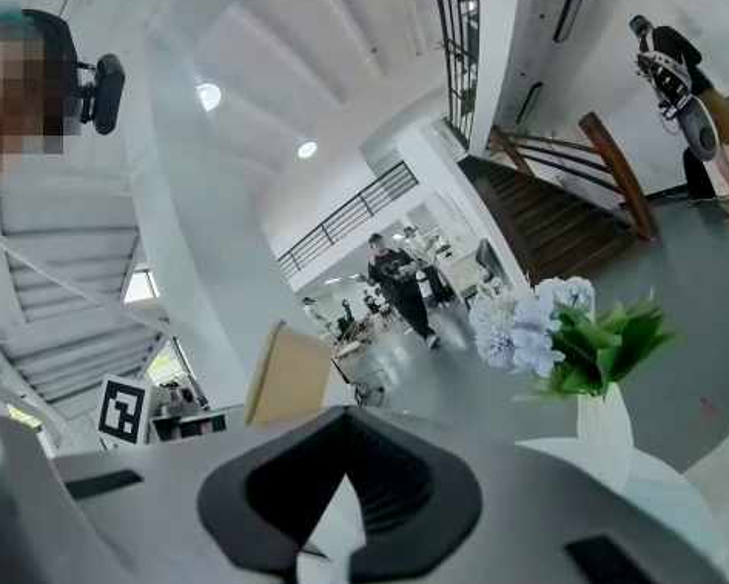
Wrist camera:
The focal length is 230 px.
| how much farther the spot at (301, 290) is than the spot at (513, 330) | 576.7 centimeters |
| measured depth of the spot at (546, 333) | 19.6 centimeters |
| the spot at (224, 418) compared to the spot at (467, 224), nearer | The spot at (224, 418) |
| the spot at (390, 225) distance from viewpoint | 524.0 centimeters |
